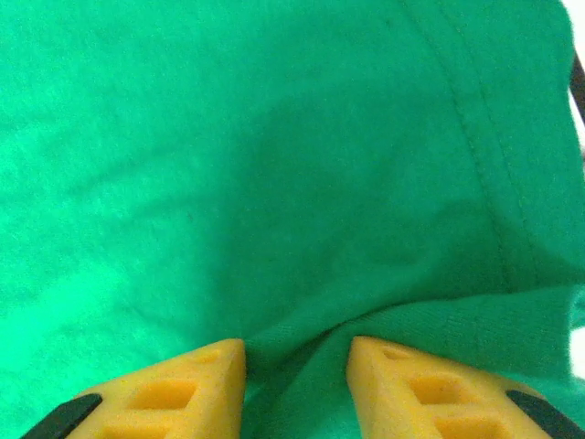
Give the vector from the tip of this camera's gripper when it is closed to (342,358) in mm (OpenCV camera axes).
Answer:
(11, 2, 3)

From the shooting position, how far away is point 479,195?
3.71 inches

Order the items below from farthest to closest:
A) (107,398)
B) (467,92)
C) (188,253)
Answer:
1. (188,253)
2. (467,92)
3. (107,398)

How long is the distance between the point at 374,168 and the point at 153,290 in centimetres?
7.9

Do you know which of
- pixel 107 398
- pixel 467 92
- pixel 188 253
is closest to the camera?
pixel 107 398

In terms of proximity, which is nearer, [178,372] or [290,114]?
[178,372]

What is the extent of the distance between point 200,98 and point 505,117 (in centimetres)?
8.8

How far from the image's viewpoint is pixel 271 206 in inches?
4.44

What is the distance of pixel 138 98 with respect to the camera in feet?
0.388

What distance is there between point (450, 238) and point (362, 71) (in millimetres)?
54

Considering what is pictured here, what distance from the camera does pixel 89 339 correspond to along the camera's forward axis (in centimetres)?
11.8

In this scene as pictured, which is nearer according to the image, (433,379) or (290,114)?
(433,379)

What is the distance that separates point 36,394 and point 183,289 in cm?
5.8

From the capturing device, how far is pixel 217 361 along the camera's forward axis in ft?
0.253

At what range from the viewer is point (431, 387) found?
71 millimetres

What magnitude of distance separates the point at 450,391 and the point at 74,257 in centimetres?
11.8

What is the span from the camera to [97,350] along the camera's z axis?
0.117 meters

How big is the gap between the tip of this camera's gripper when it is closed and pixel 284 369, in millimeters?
9

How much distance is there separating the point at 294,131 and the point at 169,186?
1.72 inches

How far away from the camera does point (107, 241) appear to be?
0.120 m

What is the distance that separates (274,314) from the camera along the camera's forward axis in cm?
10.9

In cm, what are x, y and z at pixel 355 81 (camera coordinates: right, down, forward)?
(1.8, -4.2, 10.6)

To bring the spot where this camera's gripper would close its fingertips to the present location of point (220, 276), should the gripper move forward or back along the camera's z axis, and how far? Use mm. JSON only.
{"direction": "forward", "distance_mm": 23}

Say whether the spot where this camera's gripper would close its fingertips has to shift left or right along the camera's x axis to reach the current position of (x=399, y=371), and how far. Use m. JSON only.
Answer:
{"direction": "right", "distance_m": 0.019}

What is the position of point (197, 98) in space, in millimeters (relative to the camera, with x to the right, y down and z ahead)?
(-30, -40, 115)

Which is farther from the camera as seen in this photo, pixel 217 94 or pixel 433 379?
pixel 217 94

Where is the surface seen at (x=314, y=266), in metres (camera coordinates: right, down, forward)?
(0.007, 0.013, 0.106)
